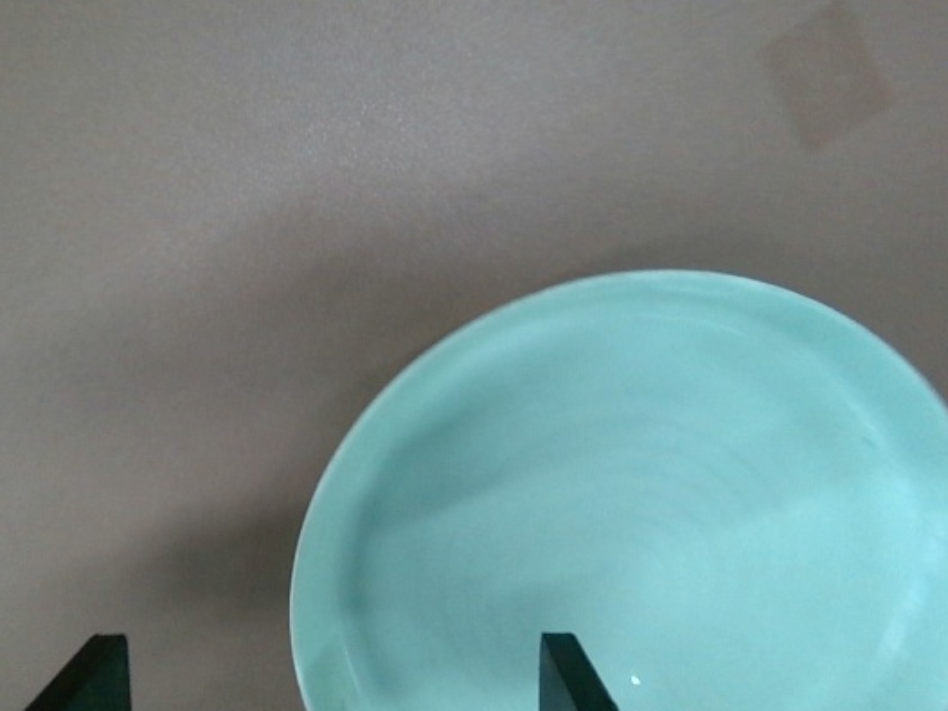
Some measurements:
To line the hand up with the plate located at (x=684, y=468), how far left or right, and how far up or down? Tell me briefly.
0.093m to the right and 0.037m up in the gripper's frame.
how far ahead of the gripper tips is the plate along its axis
Tell me briefly.
About 0.028m along the axis.
